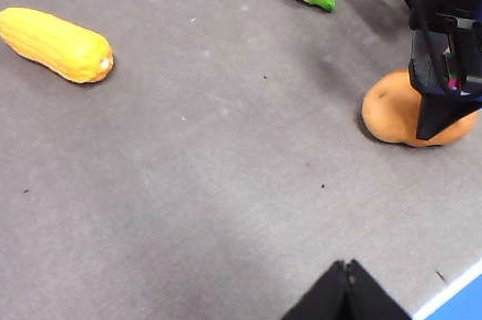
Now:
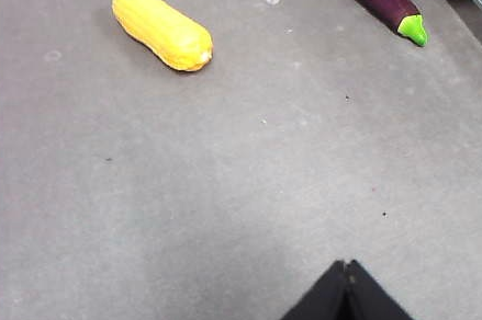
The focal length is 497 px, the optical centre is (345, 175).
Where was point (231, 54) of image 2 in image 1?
[135, 56]
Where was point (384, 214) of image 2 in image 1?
[323, 186]
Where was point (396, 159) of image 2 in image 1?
[325, 129]
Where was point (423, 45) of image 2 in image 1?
[332, 10]
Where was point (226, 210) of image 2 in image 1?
[161, 217]
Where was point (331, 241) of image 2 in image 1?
[274, 225]
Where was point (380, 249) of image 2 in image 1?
[325, 221]
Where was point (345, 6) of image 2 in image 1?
out of view
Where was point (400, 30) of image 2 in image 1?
out of view
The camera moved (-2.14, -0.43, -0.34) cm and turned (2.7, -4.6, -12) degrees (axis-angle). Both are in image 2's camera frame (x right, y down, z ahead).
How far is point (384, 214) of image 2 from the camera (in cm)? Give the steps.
Match in image 1: (323, 186)
Lens distortion: small
Without the rotation = (323, 186) rotated by (-2.7, 4.6, 12) degrees = (358, 209)
Disparity in x = 358 - 384 = -26 px
Pixels from centre = 358 - 345 = 13 px
Depth = (focal length * move right - pixels from centre * move ahead) / disparity = (497 * (-2.14) - 13 * (-0.34)) / (-26) = (-1063.58 - (-4.42)) / (-26) = -1059.16 / (-26) = 40.7 cm
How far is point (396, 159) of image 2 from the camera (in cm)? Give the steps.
Match in image 1: (325, 129)
Lens distortion: small
Without the rotation = (325, 129) rotated by (-2.7, 4.6, 12) degrees = (372, 153)
Disparity in x = 372 - 396 = -24 px
Pixels from centre = 372 - 345 = 27 px
Depth = (focal length * move right - pixels from centre * move ahead) / disparity = (497 * (-2.14) - 27 * (-0.34)) / (-24) = (-1063.58 - (-9.18)) / (-24) = -1054.4 / (-24) = 43.9 cm
